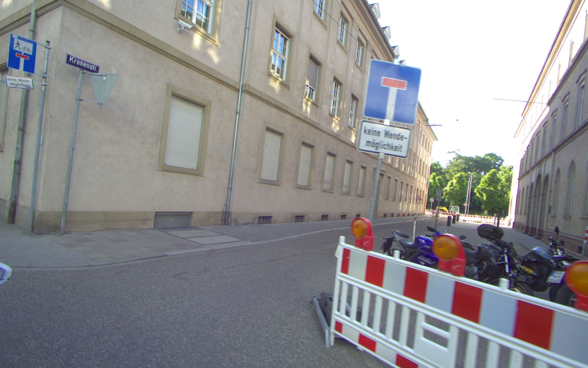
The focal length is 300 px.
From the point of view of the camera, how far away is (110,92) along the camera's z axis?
6369 millimetres

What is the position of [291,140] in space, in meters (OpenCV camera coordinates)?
(-0.20, -2.29, 13.82)

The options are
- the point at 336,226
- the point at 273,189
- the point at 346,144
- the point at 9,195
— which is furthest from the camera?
the point at 346,144

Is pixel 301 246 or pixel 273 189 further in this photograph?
pixel 273 189

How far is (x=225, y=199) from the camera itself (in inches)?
432

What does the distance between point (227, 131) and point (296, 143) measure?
4264 millimetres

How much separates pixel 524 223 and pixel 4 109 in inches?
1459

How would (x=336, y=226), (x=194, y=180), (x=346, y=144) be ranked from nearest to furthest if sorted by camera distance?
(x=194, y=180) < (x=336, y=226) < (x=346, y=144)

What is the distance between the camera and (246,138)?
442 inches

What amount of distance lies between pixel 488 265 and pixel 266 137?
30.4 feet

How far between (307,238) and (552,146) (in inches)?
834

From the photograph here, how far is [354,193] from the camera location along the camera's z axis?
21506 millimetres

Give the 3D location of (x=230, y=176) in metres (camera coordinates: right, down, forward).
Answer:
(-2.36, -0.56, 10.99)

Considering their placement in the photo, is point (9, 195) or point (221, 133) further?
point (221, 133)

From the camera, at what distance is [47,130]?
253 inches

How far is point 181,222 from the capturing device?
963cm

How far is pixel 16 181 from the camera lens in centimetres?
690

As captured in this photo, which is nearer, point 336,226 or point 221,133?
point 221,133

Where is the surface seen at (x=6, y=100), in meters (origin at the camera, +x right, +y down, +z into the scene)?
(-7.32, -2.24, 7.67)

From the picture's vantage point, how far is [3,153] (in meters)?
7.65

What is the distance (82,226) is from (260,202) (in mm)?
6336

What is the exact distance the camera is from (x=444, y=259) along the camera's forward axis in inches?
184

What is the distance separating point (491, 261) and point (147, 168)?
829 centimetres
